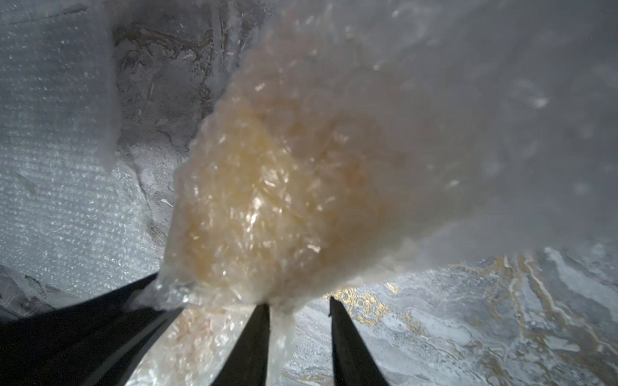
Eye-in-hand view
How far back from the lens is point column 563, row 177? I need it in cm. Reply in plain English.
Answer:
Around 12.4 cm.
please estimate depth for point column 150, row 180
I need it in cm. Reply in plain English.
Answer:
21.1 cm.
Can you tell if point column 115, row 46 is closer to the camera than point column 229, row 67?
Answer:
no
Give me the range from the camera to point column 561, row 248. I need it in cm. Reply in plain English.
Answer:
Close to 13.1 cm.
